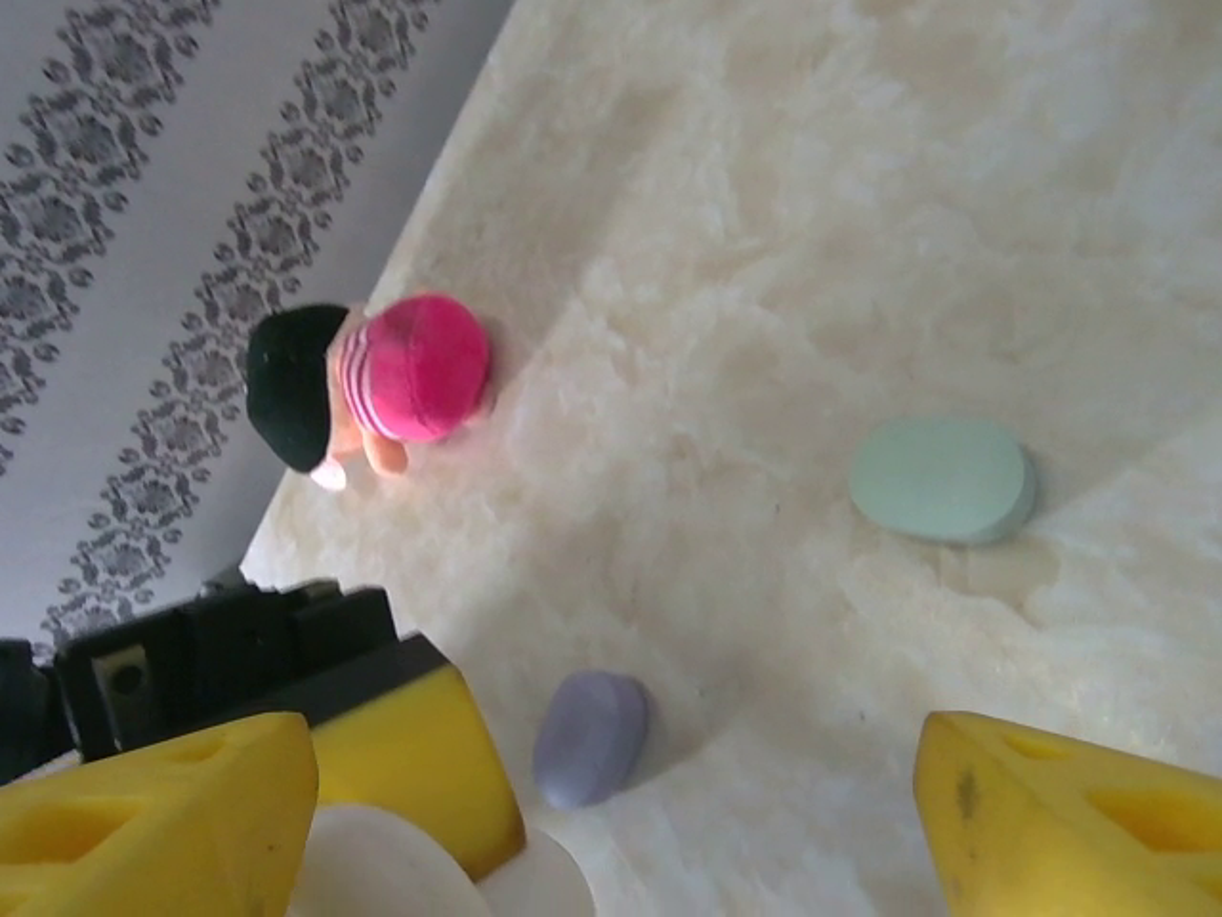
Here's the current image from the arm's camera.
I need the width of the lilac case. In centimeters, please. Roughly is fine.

4

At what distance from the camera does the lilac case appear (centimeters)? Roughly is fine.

31

